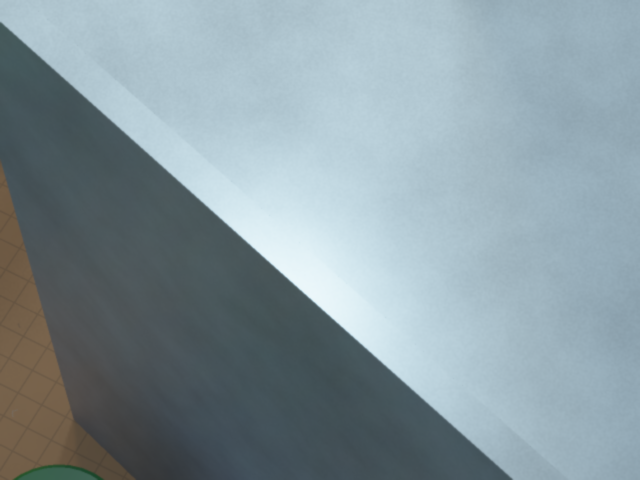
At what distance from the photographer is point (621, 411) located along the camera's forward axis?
58.8 cm

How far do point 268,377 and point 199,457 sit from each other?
0.525 ft

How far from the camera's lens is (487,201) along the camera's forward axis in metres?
0.62

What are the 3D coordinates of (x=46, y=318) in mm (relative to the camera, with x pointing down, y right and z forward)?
(33, -114, 878)

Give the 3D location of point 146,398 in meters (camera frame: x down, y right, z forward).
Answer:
(0.063, -0.069, 0.841)

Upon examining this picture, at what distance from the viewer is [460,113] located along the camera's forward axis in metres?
0.63

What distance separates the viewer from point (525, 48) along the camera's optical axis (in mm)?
641

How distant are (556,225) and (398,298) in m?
0.05

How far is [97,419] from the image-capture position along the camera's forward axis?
37.00 inches

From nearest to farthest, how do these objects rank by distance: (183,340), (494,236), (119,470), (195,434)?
(494,236) < (183,340) < (195,434) < (119,470)

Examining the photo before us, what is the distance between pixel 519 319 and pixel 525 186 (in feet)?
0.14

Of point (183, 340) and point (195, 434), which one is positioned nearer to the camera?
point (183, 340)

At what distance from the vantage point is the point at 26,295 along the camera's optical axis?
1009 mm

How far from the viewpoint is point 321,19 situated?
64.6 cm

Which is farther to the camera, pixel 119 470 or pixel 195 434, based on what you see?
pixel 119 470

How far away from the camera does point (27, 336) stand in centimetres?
99.9

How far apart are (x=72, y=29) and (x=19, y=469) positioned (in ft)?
1.22

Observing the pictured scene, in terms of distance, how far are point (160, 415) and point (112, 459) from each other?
0.14 m

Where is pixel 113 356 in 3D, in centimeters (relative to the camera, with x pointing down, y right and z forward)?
(4.6, -8.2, 83.4)

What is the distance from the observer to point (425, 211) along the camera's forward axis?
24.26 inches

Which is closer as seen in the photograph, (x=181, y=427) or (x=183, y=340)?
(x=183, y=340)

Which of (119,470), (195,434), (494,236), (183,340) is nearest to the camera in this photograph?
(494,236)

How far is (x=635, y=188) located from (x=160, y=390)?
0.848 ft
